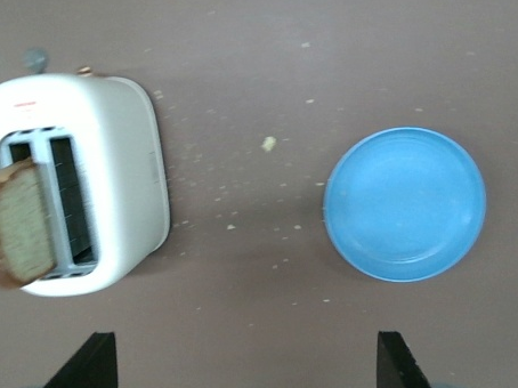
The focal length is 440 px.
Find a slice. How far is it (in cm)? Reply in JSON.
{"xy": [7, 211], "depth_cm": 37.9}
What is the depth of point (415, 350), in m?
0.603
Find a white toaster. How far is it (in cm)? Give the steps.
Position in the image: (88, 129)
Edges: (57, 75), (93, 291)
Size in the image = √((93 − 57)² + (291 − 75)²) = 219 px
True size ≈ 21.3 cm
Depth = focal length × true size ÷ size in the image = 440 × 21.3 ÷ 219 = 42.8 cm
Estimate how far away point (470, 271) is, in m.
0.584
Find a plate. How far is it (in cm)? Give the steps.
Position in the image: (405, 192)
Edges: (324, 204), (485, 204)
Size in the image = 485 − 324 = 161 px
True size ≈ 20.2 cm
Depth = focal length × true size ÷ size in the image = 440 × 20.2 ÷ 161 = 55.2 cm
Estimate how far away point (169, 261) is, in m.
0.601
